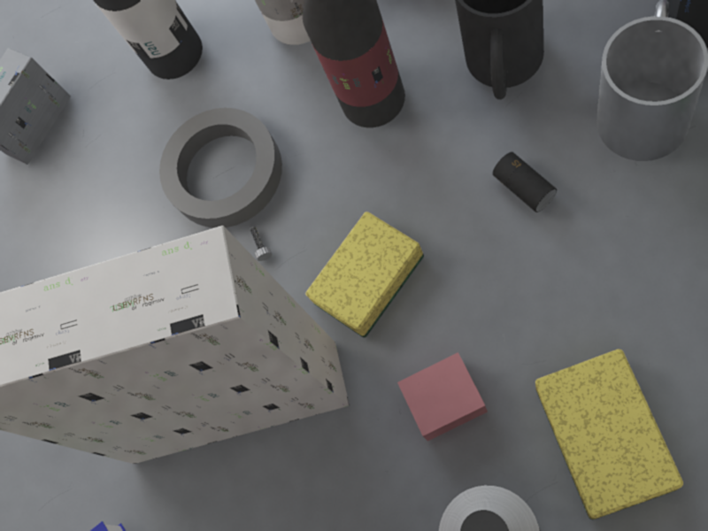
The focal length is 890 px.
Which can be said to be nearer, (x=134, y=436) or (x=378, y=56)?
(x=134, y=436)

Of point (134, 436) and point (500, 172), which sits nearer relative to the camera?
point (134, 436)

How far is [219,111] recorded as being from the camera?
2.695ft

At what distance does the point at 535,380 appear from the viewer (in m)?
0.679

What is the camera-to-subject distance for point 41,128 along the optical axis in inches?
34.34

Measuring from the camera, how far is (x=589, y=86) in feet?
2.552

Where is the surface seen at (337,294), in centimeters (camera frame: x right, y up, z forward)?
(-1.4, -2.4, 73.4)

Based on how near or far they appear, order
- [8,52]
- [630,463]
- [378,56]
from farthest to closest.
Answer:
[8,52]
[378,56]
[630,463]

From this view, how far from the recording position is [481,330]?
0.729 m

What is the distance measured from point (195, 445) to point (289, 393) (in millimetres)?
137

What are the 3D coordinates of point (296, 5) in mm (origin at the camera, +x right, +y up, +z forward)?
(-52, 234, 802)

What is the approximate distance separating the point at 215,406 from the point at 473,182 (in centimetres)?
29.8

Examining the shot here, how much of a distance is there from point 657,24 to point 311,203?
0.322m

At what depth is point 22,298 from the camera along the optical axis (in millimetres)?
508

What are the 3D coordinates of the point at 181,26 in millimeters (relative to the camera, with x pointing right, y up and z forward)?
(-160, 223, 829)

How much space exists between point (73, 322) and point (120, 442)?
0.672ft

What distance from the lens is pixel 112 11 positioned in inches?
30.23

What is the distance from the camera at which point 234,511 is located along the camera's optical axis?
2.375ft

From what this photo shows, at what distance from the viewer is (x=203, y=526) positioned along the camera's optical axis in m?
0.725

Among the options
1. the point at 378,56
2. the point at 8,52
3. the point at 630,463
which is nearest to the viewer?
the point at 630,463

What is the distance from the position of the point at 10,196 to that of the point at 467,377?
485 millimetres

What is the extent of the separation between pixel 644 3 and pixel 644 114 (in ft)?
0.569

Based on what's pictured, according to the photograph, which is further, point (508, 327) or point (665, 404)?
point (508, 327)
